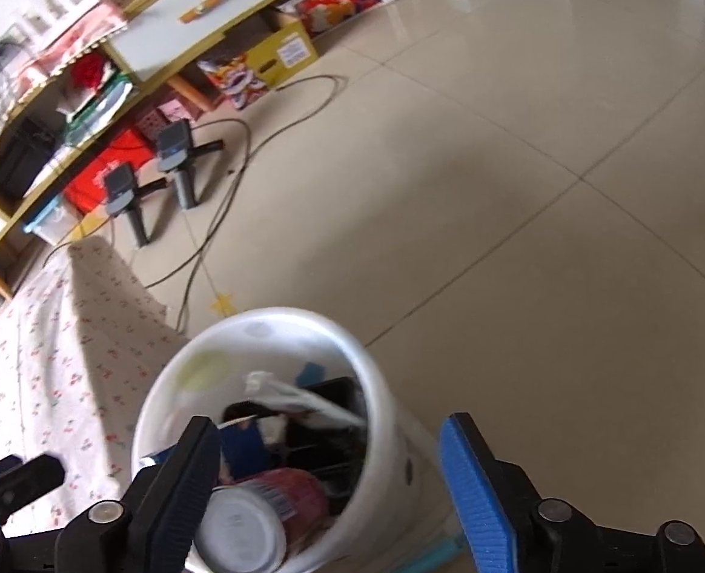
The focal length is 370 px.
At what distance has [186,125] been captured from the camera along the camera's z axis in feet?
2.907

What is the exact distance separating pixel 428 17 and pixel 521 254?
0.875 metres

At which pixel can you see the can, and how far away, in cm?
(243, 541), 17.3 cm

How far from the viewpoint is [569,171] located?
629mm

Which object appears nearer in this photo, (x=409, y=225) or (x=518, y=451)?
(x=518, y=451)

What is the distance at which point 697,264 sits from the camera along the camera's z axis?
1.562 feet

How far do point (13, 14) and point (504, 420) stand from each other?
58.93 inches

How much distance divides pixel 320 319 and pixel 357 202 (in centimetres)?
48.9

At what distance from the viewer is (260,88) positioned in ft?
3.469

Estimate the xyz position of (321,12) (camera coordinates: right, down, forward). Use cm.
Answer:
(-7.9, -80.0, 108.2)

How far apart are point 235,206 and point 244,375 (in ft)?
1.919

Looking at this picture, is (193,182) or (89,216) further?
(89,216)

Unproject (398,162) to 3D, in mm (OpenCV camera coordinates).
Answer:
(85, -224, 762)

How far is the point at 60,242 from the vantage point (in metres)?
1.121

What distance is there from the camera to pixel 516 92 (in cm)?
77.1

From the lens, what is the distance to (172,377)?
0.304 metres

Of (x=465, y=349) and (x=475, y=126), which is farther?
(x=475, y=126)

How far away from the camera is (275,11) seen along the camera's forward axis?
1.016 m
